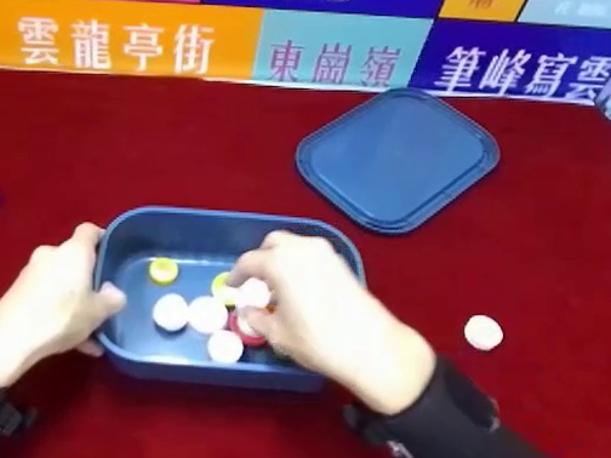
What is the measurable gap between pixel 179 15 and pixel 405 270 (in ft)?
1.418

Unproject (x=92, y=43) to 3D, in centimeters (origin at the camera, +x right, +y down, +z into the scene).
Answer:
(-28.5, -25.2, 82.3)

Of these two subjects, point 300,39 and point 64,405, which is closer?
point 64,405

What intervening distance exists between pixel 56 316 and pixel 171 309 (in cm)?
15.5

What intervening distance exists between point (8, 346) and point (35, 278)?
67 millimetres

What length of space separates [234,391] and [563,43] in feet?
2.278

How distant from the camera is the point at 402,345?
474 mm

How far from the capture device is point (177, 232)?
2.142 feet

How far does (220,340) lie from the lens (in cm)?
59.5

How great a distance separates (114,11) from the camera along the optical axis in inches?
31.41

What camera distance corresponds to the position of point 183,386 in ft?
1.865

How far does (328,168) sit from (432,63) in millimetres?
283

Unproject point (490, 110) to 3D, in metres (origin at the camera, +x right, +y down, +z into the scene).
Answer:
(0.238, -0.157, 0.908)

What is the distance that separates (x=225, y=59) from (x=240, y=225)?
316 mm

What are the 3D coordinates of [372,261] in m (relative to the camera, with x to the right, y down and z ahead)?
(0.068, 0.034, 0.706)

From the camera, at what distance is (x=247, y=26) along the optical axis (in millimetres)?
848

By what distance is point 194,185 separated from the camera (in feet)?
2.405

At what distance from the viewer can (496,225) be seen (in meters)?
0.774

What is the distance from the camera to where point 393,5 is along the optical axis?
2.825 ft
